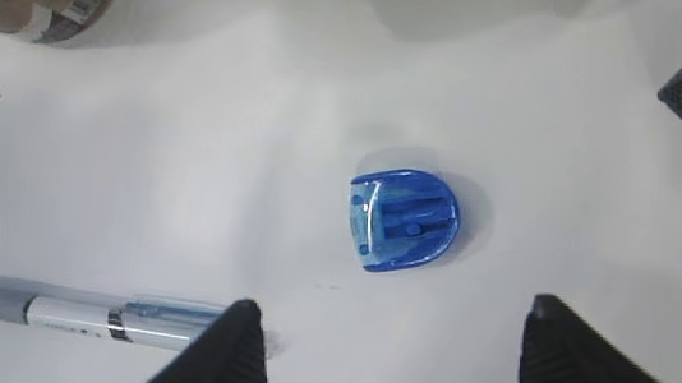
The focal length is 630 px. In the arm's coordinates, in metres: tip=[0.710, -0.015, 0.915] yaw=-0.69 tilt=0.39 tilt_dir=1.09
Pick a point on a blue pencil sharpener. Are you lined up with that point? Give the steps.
Blue pencil sharpener: at (405, 213)
Where the gripper would land: (408, 240)
Gap right in the picture: about -0.001 m
Gap up in the picture: about 0.009 m
Picture right, in the arm's axes = (cos(yaw), sin(yaw)) = (cos(-0.69), sin(-0.69)) = (0.771, -0.637)
Picture up, in the arm's axes = (-sin(yaw), cos(yaw)) = (0.637, 0.771)
Move = gap right * picture right + gap up * picture up = -0.001 * (0.771, -0.637) + 0.009 * (0.637, 0.771) = (0.005, 0.008) m
Goal = tip + move = (0.710, -0.015) + (0.005, 0.008) = (0.715, -0.007) m
Length of the move = sqrt(0.005^2 + 0.008^2) = 0.009 m
Lined up (within 0.02 m)? 0.009 < 0.02, so yes
